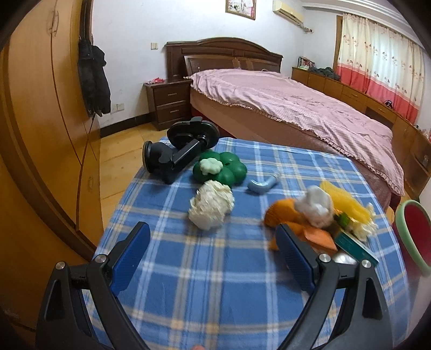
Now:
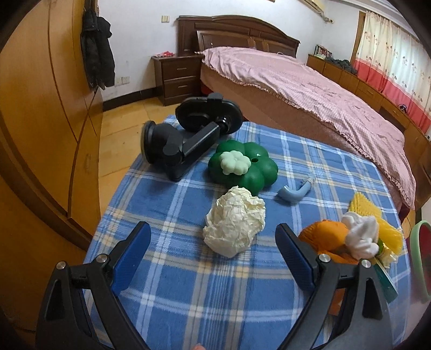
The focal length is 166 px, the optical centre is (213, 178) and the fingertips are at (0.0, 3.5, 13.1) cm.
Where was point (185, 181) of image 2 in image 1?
[176, 183]
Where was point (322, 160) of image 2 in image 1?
[291, 160]
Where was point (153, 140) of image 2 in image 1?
[151, 154]
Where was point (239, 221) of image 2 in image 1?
[211, 200]
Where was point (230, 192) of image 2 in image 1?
[205, 183]
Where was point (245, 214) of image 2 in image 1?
[215, 196]
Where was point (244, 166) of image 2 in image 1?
[217, 167]
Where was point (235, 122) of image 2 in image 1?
[213, 138]
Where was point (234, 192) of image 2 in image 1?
[208, 183]
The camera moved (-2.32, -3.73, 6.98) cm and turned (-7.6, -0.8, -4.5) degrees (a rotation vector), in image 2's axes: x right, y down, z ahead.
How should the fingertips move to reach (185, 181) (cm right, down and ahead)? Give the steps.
In image 1: (176, 183)
Lens distortion: small
With the camera's turn undone = (176, 183) rotated by (7.6, 0.8, 4.5) degrees = (179, 158)
Parallax in y = 158 − 181 = -23 px
Pixels from centre = 158 − 178 = -20 px
Depth = (focal length × move down − pixels from centre × move ahead) ÷ parallax = (166 × (-3.73) − (-20) × 6.98) ÷ (-23) = (-619.18 − (-139.6)) ÷ (-23) = -479.58 ÷ (-23) = 20.9 cm
Right of the camera = (x − centre x) × depth ÷ focal length = (185 − 213) × 20.9 ÷ 166 = -3.5 cm
Down from the camera = (y − centre y) × depth ÷ focal length = (181 − 178) × 20.9 ÷ 166 = 0.4 cm
From the fingertips = (right, down, depth) − fingertips = (-3.5, 0.4, 20.9) − (0.0, 3.5, 13.1) = (-3.5, -3.1, 7.8) cm
If I closed now, would that point be between the fingertips? no
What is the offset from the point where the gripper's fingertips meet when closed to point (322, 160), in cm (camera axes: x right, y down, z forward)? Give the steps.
In image 1: (291, 160)
Lens distortion: too large to triangulate
Depth ≈ 27.3 cm
Right of the camera ≈ 21.3 cm
Down from the camera ≈ -3.6 cm
From the fingertips = (right, down, depth) − fingertips = (21.3, -3.6, 27.3) − (0.0, 3.5, 13.1) = (21.3, -7.1, 14.2) cm
If I closed now, would that point be between the fingertips? no
